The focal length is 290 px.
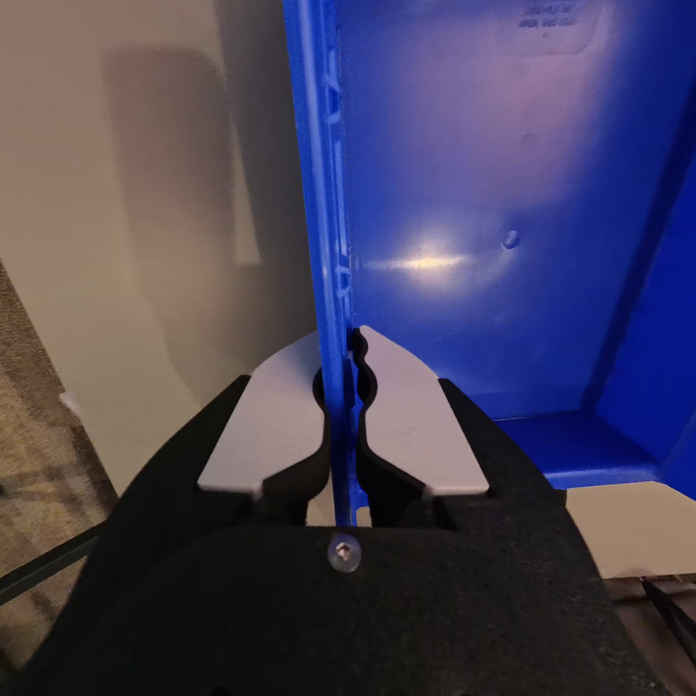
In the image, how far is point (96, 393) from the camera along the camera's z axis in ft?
0.635

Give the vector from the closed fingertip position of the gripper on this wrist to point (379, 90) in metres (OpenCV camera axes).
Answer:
(0.015, -0.109, -0.012)

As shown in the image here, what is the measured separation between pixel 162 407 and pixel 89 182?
0.442 feet

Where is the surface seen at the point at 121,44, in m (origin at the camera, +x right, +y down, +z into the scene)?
(-0.096, -0.128, 0.124)

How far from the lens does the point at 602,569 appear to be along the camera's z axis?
32.4 centimetres

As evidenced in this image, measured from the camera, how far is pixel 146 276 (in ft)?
0.538

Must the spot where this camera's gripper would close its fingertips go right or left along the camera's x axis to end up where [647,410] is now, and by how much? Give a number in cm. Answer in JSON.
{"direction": "right", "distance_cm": 19.4}

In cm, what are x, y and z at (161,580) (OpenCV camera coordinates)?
(-2.9, 3.6, 4.6)

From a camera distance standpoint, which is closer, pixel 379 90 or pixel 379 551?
pixel 379 551

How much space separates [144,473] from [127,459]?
0.202 meters

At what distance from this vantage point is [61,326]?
0.173m

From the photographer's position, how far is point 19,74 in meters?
0.125

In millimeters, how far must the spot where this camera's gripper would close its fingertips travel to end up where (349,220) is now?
61

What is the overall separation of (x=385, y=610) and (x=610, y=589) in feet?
1.834

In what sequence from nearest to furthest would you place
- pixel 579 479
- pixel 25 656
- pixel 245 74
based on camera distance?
1. pixel 245 74
2. pixel 579 479
3. pixel 25 656

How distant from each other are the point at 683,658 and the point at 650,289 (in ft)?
1.559

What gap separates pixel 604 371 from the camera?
20.7 cm

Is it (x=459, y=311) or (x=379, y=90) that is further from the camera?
(x=459, y=311)

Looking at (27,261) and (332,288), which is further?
(27,261)

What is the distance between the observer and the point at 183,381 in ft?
0.634

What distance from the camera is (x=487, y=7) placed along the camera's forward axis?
0.409 feet

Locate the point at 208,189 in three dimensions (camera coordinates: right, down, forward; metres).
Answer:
(-0.070, -0.080, 0.148)

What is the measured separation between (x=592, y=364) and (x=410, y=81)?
207 mm

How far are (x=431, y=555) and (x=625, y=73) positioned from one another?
8.62 inches

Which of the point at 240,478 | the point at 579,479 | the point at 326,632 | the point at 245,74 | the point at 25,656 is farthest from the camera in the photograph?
the point at 25,656

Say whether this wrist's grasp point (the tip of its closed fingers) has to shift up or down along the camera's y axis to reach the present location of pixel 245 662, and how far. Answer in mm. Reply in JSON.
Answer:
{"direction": "down", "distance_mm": 49}

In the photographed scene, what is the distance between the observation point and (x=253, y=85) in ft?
0.432
